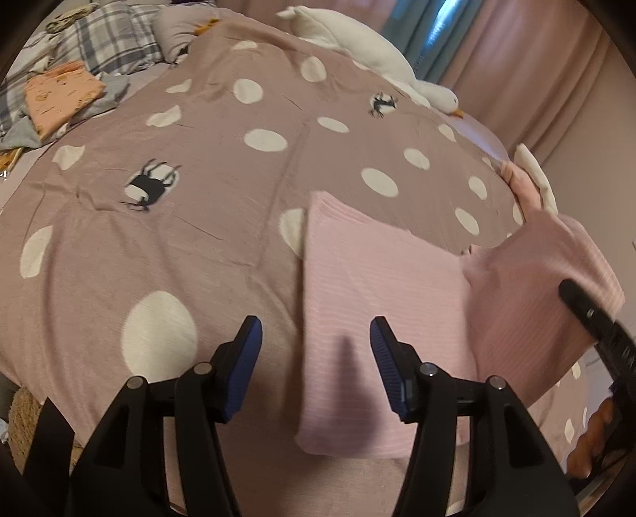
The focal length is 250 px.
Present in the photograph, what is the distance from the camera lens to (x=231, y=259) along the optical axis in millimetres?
205

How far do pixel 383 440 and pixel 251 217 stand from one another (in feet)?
0.758

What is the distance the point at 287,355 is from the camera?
0.562ft

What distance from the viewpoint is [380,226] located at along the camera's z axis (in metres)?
0.262

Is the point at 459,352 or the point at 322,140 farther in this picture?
the point at 322,140

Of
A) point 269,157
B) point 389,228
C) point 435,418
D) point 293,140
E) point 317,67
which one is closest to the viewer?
point 435,418

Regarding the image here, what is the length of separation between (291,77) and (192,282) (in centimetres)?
51.7

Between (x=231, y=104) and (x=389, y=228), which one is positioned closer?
(x=389, y=228)

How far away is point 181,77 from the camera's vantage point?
0.402m

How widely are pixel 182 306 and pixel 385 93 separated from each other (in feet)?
2.158

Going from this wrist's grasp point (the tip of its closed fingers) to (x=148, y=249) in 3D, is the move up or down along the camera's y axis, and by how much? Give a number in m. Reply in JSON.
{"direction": "up", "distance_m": 0.043}

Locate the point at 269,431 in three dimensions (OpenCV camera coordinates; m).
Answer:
(-0.034, 0.116, 0.133)

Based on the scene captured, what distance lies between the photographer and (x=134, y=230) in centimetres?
17.5

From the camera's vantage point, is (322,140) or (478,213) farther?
(478,213)

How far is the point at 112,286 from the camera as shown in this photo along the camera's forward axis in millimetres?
147

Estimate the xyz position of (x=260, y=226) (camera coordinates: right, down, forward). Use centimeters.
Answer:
(-5.9, -3.4, 23.9)

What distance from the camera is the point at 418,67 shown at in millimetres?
915

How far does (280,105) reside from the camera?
1.404 feet

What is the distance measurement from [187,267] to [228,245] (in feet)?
0.146

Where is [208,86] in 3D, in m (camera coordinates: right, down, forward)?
(-0.223, -0.351, 0.362)

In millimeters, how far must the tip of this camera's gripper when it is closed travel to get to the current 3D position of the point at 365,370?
58

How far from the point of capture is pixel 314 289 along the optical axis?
183 millimetres

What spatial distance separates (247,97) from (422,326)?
1.650 ft

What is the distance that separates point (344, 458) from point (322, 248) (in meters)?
0.174

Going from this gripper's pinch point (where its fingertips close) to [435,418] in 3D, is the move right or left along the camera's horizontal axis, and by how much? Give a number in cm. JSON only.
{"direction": "right", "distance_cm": 3.3}

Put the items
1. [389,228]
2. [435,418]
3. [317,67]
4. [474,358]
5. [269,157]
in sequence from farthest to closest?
[317,67]
[269,157]
[389,228]
[474,358]
[435,418]

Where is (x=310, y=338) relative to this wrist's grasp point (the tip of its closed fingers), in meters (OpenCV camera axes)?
(-0.006, 0.017, 0.026)
